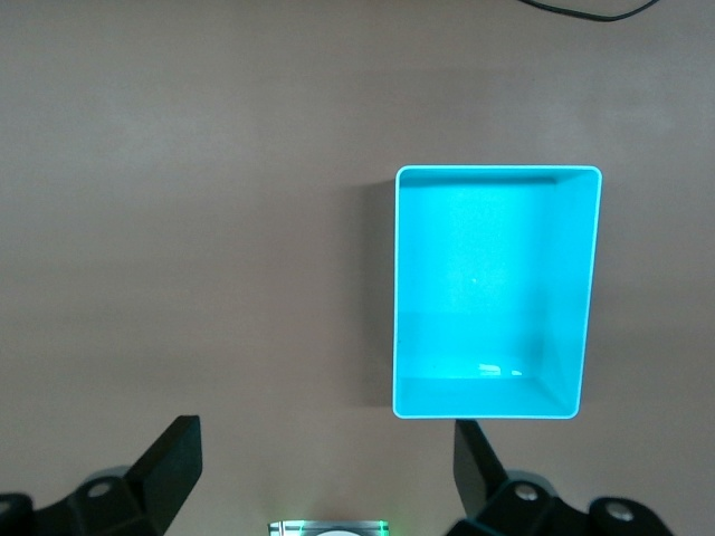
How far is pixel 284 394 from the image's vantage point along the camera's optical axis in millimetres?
641

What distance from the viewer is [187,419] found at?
0.472 ft

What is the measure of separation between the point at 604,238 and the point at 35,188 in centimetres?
79.1

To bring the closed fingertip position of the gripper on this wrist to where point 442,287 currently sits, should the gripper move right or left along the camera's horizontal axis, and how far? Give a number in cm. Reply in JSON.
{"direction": "right", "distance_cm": 12.7}

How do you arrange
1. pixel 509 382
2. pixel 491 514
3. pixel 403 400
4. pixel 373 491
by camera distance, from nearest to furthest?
pixel 491 514
pixel 403 400
pixel 509 382
pixel 373 491

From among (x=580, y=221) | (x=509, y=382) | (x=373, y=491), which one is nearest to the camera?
(x=580, y=221)

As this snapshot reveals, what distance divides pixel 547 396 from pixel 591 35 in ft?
1.566

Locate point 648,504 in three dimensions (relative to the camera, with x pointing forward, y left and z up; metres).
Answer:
(0.663, -0.446, -0.363)

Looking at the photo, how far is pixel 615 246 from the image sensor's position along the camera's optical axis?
594 millimetres

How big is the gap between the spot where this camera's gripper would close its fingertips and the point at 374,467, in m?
0.553

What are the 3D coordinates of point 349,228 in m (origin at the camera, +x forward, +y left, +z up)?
(0.597, 0.015, 0.057)

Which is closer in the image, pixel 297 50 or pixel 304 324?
pixel 297 50

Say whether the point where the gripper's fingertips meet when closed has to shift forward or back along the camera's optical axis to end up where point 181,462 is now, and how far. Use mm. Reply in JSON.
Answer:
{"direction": "back", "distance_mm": 30}

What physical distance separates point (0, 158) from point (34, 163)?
4.5cm

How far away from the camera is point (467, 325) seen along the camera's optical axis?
62.0 cm

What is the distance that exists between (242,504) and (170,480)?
25.30 inches

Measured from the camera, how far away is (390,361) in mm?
630

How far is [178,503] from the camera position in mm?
133

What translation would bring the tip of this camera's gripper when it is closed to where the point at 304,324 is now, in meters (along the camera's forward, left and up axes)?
(0.458, 0.070, -0.019)

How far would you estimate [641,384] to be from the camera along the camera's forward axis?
0.629 metres

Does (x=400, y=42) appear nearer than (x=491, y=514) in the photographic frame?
No

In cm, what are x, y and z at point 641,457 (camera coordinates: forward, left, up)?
(64.9, -42.7, -28.5)

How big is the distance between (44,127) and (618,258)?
806mm

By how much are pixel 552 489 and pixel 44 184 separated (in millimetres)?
868

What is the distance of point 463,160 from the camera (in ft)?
1.899

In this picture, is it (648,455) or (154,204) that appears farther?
(648,455)

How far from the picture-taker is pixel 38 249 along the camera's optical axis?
60.8 centimetres
